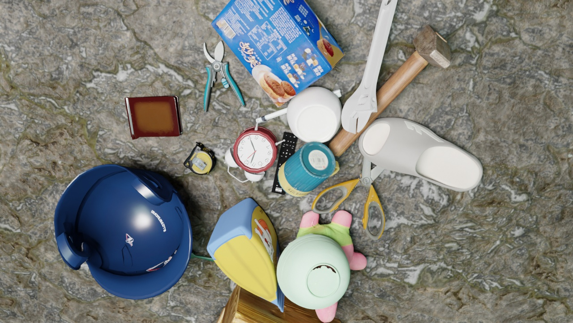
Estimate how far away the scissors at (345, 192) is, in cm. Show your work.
Opposite edges: (314, 199), (383, 231)
Physical size parallel to the image plane: about 16.2 cm
Size in the image = sqrt((383 - 314)^2 + (231 - 199)^2) = 76 px
Focal length: about 410 px
Depth = focal length * physical size / size in the image = 410 * 16.2 / 76 = 87.4 cm
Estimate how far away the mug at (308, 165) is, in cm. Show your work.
Opposite edges: (281, 187), (331, 150)
Physical size parallel to the image plane: about 12.5 cm
Size in the image = sqrt((331 - 281)^2 + (187 - 150)^2) = 62 px
Depth = focal length * physical size / size in the image = 410 * 12.5 / 62 = 82.7 cm
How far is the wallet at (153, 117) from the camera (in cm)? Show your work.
Opposite edges: (127, 116), (180, 117)
Physical size parallel to the image plane: about 11.4 cm
Size in the image = sqrt((180 - 127)^2 + (117 - 116)^2) = 53 px
Depth = focal length * physical size / size in the image = 410 * 11.4 / 53 = 88.2 cm
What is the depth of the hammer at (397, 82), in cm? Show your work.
Opposite edges: (438, 32), (336, 156)
Physical size parallel to the image plane: about 30.7 cm
Size in the image = sqrt((438 - 336)^2 + (156 - 32)^2) = 161 px
Depth = focal length * physical size / size in the image = 410 * 30.7 / 161 = 78.2 cm
